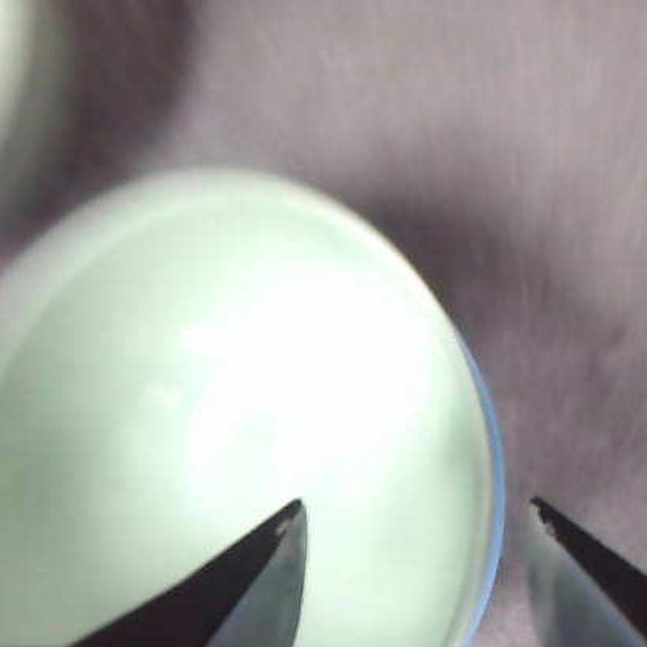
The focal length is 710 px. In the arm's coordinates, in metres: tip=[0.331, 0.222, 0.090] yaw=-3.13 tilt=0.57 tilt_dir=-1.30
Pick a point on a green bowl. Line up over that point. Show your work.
Green bowl: pixel (212, 350)
Where the gripper would land: (447, 515)
Gap right in the picture ≈ -0.068 m
Gap up in the picture ≈ 0.045 m
Picture right, in the arm's axes = (cos(yaw), sin(yaw)) = (cos(-3.13), sin(-3.13)) = (-1.000, -0.012)
Picture up, in the arm's axes = (-sin(yaw), cos(yaw)) = (0.012, -1.000)
Move = gap right × picture right + gap up × picture up = -0.068 × (-1.000, -0.012) + 0.045 × (0.012, -1.000) = (0.069, -0.044) m
Target = tip + move = (0.331, 0.222) + (0.069, -0.044) = (0.400, 0.178) m
Distance to move = √(0.069² + (-0.044)²) = 0.082 m
Lined up before moving (within 0.02 m)? 0.082 ≥ 0.02, so no
